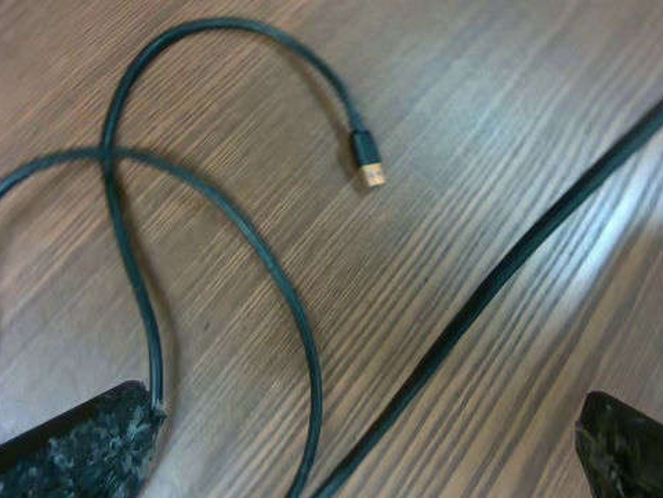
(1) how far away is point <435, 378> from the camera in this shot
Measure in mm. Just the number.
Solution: 239
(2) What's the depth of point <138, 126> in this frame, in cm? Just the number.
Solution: 24.0
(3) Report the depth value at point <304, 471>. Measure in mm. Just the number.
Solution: 220
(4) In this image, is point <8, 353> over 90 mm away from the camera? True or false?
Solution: true
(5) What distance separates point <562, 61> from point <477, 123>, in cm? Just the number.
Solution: 8.3
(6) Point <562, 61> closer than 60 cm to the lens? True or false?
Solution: true
